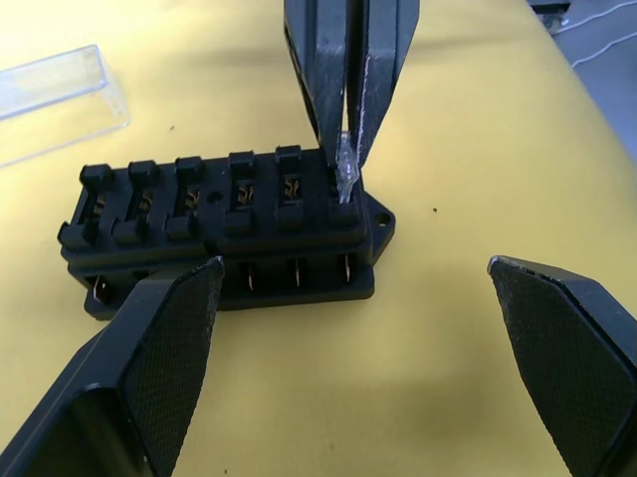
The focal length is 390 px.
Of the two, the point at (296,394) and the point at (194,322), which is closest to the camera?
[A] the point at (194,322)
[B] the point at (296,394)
A
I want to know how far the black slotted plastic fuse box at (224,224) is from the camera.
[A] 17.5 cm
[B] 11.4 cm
B
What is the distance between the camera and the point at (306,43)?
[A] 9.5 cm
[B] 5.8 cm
A
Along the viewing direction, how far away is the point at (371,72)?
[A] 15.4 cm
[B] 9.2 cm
B
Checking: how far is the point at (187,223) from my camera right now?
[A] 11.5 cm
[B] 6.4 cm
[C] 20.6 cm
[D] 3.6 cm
A
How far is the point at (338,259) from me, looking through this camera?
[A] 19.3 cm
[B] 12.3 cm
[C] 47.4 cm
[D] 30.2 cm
B
